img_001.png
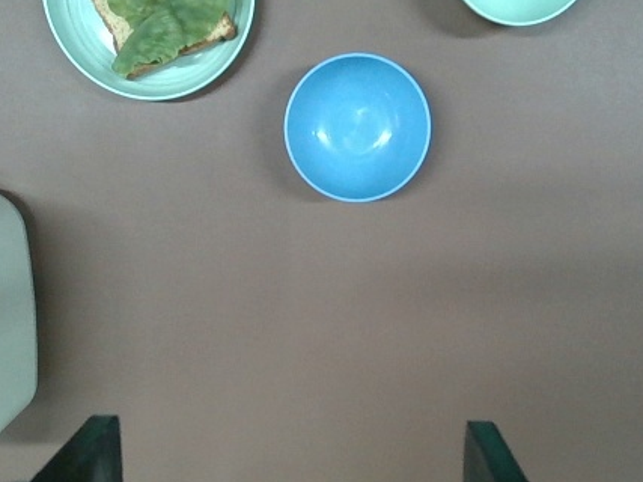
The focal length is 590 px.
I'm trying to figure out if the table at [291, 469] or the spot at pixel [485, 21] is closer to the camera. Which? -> the spot at pixel [485, 21]
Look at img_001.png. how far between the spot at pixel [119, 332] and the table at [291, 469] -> about 24.8 cm
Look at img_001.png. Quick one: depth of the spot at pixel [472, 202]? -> about 60.3 cm
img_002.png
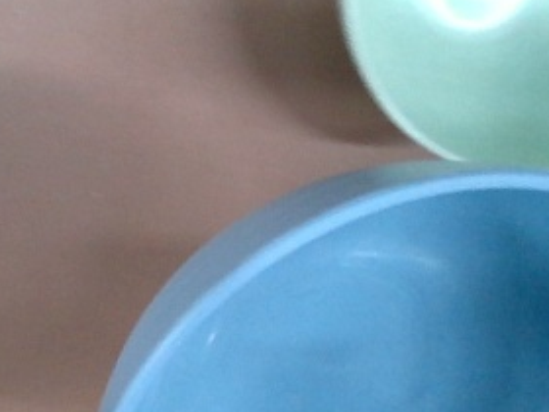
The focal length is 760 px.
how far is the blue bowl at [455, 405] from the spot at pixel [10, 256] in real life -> about 18.0 cm
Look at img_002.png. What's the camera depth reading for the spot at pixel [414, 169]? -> about 14.2 cm
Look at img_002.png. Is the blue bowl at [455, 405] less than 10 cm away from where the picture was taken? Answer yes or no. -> no
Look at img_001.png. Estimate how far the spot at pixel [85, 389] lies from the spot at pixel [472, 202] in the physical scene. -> about 46.9 cm
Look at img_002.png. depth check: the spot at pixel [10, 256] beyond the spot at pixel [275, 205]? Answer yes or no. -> yes
